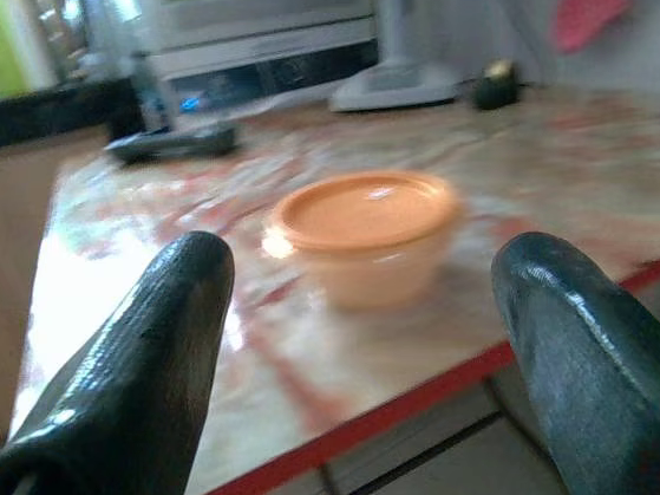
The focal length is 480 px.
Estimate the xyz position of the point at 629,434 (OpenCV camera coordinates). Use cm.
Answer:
(3.8, 2.4, 6.1)

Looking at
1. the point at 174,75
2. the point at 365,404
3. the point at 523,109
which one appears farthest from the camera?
the point at 174,75

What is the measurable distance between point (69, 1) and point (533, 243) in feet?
4.553

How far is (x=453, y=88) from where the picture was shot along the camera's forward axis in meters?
0.837

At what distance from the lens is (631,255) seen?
32.5cm

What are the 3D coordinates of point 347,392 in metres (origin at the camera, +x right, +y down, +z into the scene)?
(0.009, 0.076, 0.253)

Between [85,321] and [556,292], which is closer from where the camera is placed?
[556,292]

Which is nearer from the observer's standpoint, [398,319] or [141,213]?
[398,319]

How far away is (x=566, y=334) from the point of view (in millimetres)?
75

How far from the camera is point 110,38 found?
44.64 inches

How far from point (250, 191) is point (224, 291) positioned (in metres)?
0.465

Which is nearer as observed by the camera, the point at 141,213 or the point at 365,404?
the point at 365,404

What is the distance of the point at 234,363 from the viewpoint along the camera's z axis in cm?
28.7

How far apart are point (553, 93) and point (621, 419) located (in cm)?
86.0

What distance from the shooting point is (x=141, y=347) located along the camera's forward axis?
0.066 metres

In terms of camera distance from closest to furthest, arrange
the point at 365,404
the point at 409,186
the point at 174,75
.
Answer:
1. the point at 365,404
2. the point at 409,186
3. the point at 174,75

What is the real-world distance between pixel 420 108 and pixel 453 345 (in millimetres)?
630

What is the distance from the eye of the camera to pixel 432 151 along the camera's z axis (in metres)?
0.594

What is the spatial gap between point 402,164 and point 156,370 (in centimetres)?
51.8

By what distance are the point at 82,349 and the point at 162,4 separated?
120.8 centimetres

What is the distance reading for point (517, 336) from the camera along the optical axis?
0.306 ft

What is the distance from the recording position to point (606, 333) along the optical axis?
68mm

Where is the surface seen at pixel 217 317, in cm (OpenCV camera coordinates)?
(-2.1, 1.3, 9.2)
